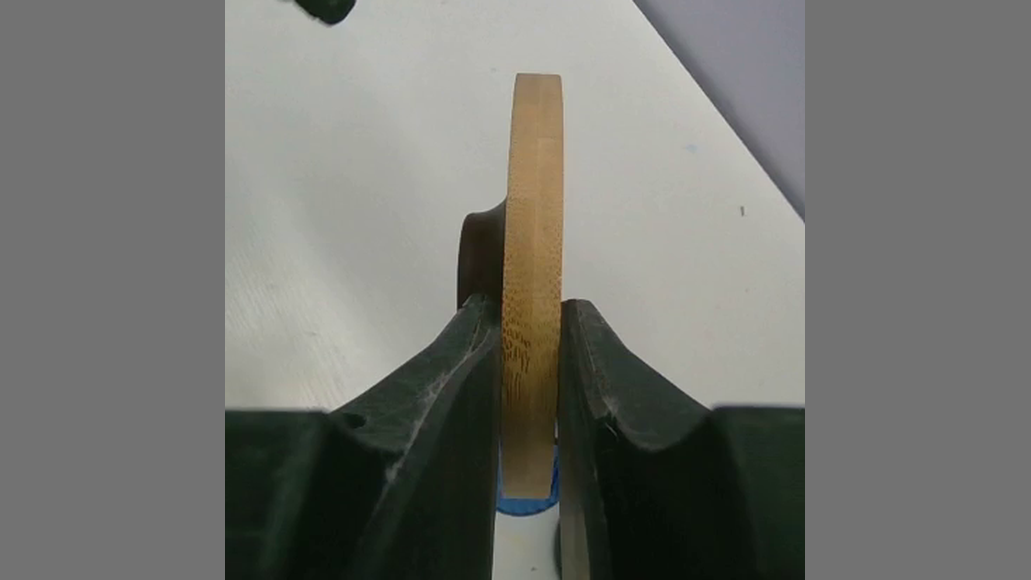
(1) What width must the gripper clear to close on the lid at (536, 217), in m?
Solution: about 0.011 meters
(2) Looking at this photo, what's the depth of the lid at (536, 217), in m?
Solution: about 0.125 meters
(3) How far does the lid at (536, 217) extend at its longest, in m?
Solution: about 0.095 meters
